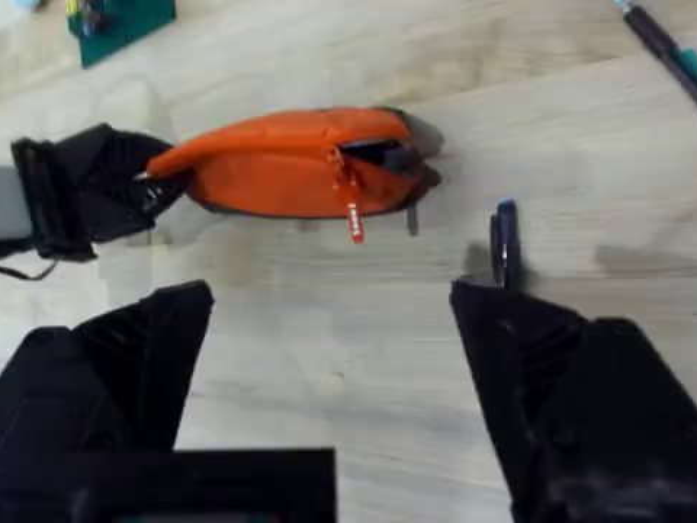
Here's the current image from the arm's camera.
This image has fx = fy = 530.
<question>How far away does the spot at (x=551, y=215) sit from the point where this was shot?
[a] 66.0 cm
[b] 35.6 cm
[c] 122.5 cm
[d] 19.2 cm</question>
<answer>b</answer>
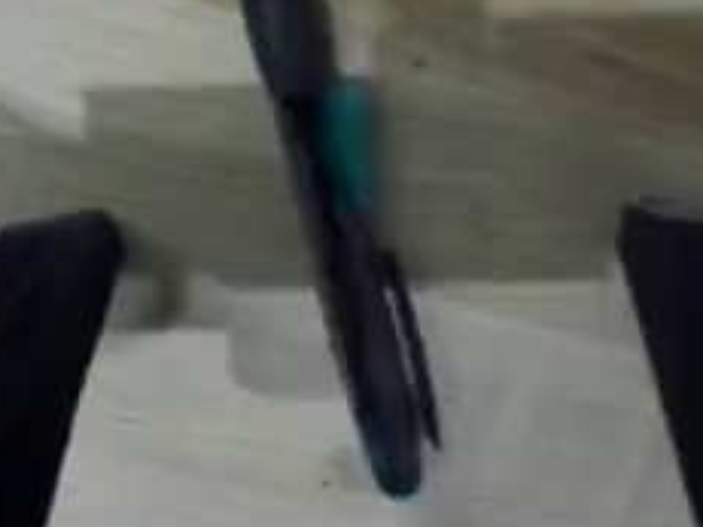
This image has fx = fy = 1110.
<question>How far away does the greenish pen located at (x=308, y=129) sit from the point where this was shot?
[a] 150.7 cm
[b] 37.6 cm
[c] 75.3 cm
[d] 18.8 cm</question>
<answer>d</answer>
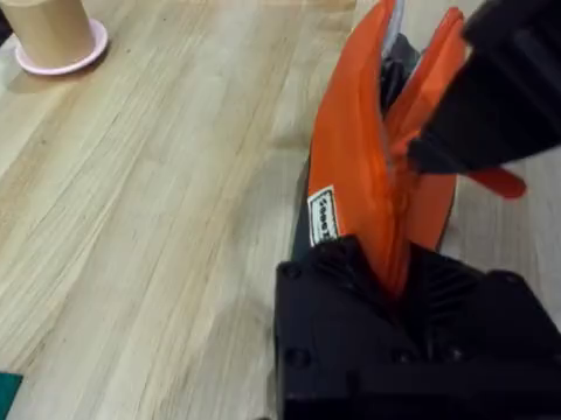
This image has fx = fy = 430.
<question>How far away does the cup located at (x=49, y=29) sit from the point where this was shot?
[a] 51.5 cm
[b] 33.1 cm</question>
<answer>b</answer>
